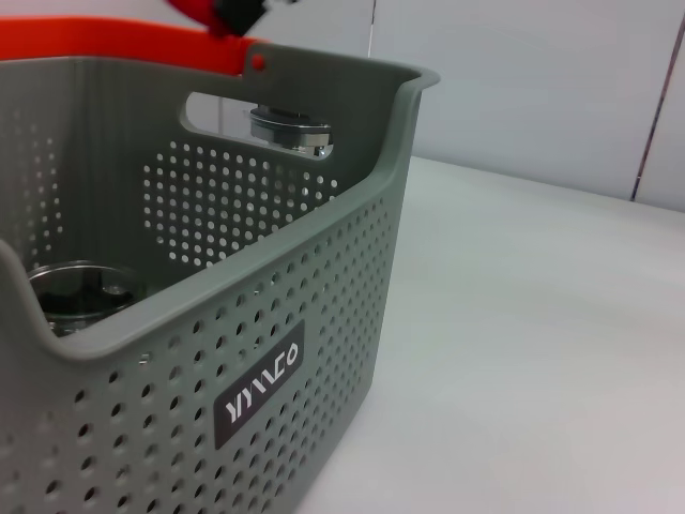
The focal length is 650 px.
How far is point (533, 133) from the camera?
0.857 m

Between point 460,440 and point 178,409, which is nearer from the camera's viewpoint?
point 178,409

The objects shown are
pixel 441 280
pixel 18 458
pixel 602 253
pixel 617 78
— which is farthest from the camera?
pixel 617 78

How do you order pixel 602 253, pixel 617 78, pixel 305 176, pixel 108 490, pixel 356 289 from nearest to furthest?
pixel 108 490
pixel 356 289
pixel 305 176
pixel 602 253
pixel 617 78

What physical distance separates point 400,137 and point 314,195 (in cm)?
12.5

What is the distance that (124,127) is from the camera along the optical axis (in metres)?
0.436

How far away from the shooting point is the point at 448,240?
0.642m

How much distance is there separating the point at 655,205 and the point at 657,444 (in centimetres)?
52.0

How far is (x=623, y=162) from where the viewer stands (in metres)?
0.822

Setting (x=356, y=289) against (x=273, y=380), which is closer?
(x=273, y=380)

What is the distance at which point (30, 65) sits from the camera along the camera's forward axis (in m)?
0.392

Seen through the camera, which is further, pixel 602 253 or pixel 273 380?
pixel 602 253

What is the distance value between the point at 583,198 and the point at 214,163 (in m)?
0.539

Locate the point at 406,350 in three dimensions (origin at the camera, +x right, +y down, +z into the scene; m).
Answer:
(0.048, 0.061, 0.448)

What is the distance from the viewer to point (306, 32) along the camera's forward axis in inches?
36.47

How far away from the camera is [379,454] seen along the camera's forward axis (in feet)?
1.152

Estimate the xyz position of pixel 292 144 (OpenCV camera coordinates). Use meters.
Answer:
(-0.036, -0.100, 0.553)

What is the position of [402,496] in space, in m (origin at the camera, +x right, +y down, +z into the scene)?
(0.033, 0.116, 0.325)

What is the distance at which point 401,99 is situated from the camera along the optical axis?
0.282 metres

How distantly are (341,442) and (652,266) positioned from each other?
0.414 meters

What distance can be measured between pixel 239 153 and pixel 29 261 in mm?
153

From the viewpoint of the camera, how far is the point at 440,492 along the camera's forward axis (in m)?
0.331

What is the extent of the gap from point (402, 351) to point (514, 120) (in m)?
0.518
